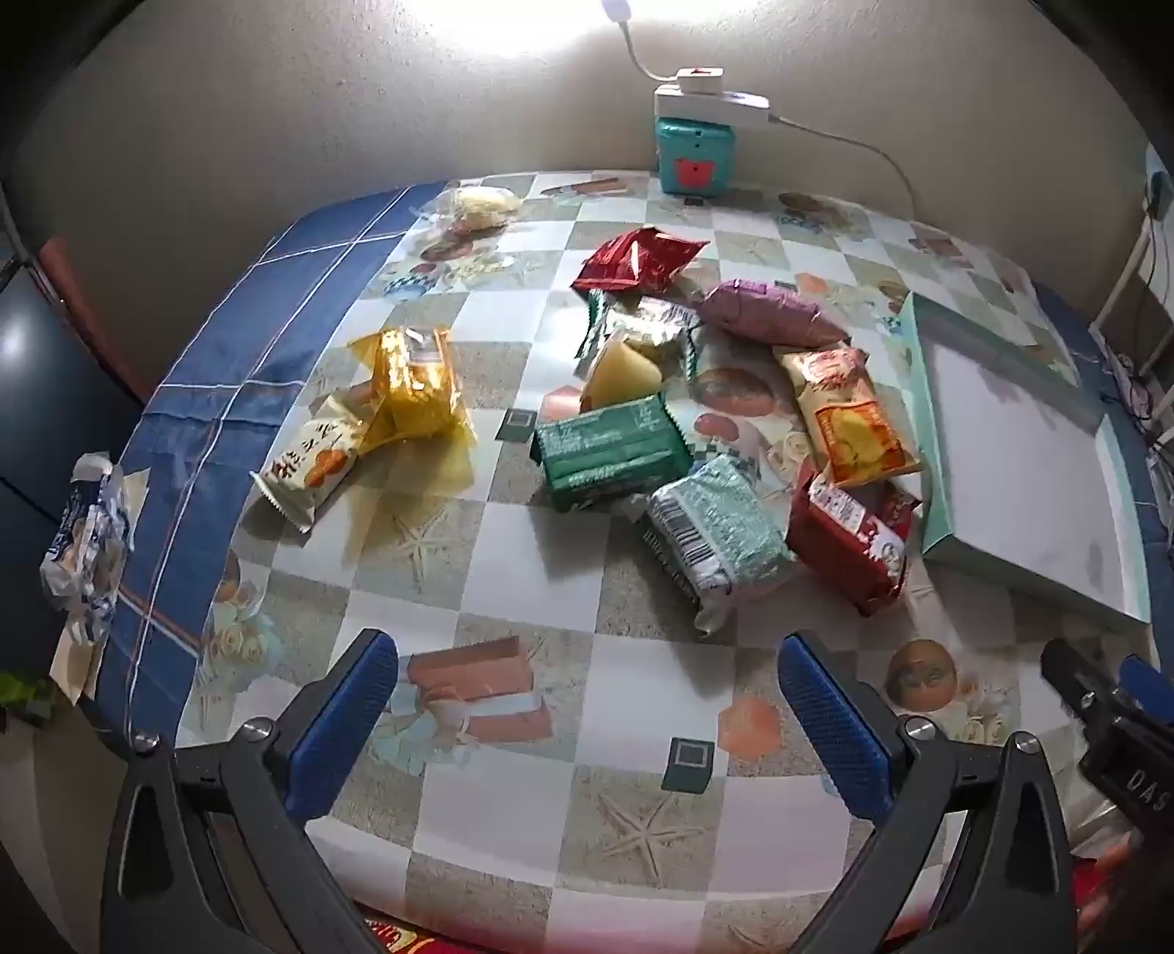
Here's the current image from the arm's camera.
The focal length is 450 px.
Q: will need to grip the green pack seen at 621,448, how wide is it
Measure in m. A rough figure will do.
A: 0.05 meters.
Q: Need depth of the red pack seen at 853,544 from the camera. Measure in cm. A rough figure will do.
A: 17 centimeters.
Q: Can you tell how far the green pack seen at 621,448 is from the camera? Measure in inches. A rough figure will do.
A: 9 inches.
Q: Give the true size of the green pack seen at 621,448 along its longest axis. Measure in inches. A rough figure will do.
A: 3 inches.
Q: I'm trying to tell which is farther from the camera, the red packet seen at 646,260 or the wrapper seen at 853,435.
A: The red packet.
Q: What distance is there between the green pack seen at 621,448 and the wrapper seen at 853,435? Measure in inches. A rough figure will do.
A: 5 inches.
